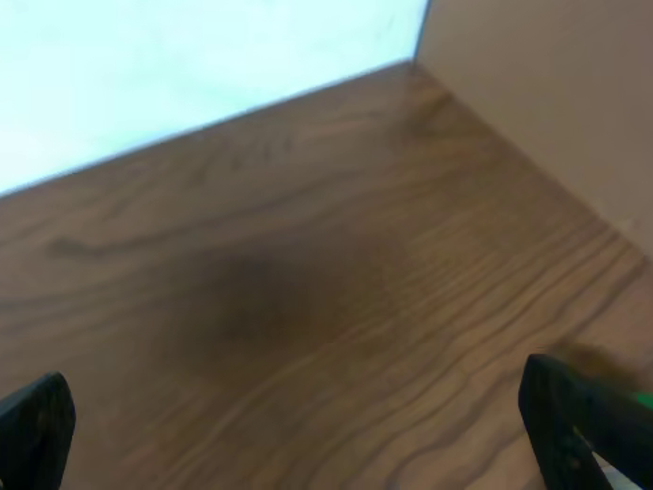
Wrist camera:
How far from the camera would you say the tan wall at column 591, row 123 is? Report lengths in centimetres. Roughly 37.5 centimetres.
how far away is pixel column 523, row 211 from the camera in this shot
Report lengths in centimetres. Roughly 38.8 centimetres.
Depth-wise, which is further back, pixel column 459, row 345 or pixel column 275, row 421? Pixel column 459, row 345.
